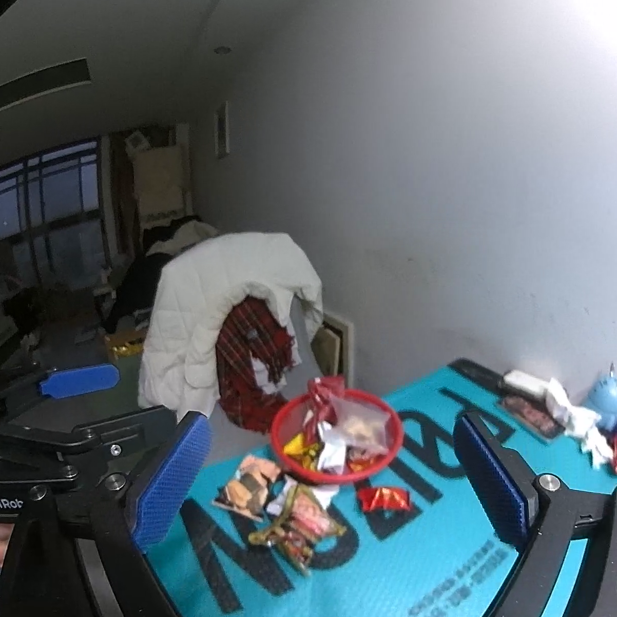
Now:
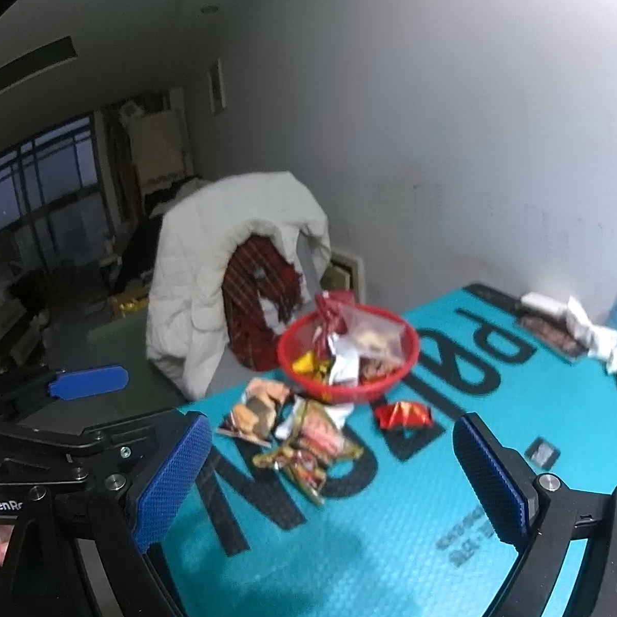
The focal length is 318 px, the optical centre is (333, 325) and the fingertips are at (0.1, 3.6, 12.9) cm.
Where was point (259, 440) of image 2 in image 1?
[252, 515]
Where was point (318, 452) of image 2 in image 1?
[306, 533]
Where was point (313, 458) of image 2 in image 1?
[302, 538]
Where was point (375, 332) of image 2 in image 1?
[362, 423]
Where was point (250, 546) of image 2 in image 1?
[243, 607]
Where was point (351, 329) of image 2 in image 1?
[340, 420]
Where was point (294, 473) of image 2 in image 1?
[285, 549]
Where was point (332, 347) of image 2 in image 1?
[322, 433]
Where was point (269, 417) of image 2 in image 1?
[262, 495]
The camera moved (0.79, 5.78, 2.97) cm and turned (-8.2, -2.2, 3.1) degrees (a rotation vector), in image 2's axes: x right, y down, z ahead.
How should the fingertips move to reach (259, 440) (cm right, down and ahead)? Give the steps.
In image 1: (252, 515)
Lens distortion: too large to triangulate
Estimated depth ≈ 32.4 cm
Right of the camera ≈ -8.1 cm
Down from the camera ≈ 12.6 cm
Offset = (right, down, depth) - fingertips = (-8.1, 12.6, 32.4) - (0.1, 3.6, 12.9) = (-8.2, 9.0, 19.5) cm
Between the fingers? no
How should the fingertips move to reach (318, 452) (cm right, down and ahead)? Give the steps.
In image 1: (306, 533)
Lens distortion: too large to triangulate
Estimated depth ≈ 27.5 cm
Right of the camera ≈ -1.4 cm
Down from the camera ≈ 11.7 cm
Offset = (right, down, depth) - fingertips = (-1.4, 11.7, 27.5) - (0.1, 3.6, 12.9) = (-1.5, 8.1, 14.6) cm
Between the fingers? no
